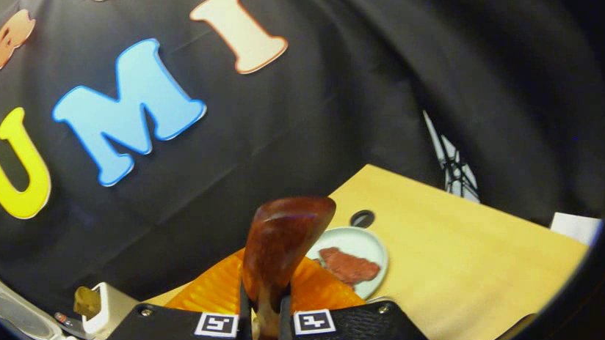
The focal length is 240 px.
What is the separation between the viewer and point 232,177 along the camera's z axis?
0.572 meters

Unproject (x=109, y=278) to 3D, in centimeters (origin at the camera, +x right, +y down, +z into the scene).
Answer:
(-54.6, 39.8, 45.2)

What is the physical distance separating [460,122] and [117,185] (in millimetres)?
933

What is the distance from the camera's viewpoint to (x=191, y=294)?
0.084 metres

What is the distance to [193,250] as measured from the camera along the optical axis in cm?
55.9

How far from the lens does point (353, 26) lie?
575 mm

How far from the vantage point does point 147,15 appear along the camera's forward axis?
39.1 centimetres

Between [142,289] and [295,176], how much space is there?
0.612m

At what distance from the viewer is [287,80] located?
58.4cm

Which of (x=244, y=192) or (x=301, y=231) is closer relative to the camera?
(x=301, y=231)

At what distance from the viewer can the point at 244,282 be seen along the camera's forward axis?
0.094m

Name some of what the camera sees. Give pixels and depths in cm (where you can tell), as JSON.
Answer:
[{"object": "cooker lid", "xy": [15, 311]}, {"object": "wooden table", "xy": [466, 263]}, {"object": "spoon", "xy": [279, 241], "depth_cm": 7.9}, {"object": "small plate", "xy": [360, 245], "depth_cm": 39.3}]

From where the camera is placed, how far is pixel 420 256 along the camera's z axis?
32.3 centimetres

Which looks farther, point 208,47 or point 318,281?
point 208,47

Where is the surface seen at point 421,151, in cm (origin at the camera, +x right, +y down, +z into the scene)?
(38.8, -5.8, 69.0)

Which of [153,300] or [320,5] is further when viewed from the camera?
[320,5]

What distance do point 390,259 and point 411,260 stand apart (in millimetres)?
37

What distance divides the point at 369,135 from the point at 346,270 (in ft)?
1.515
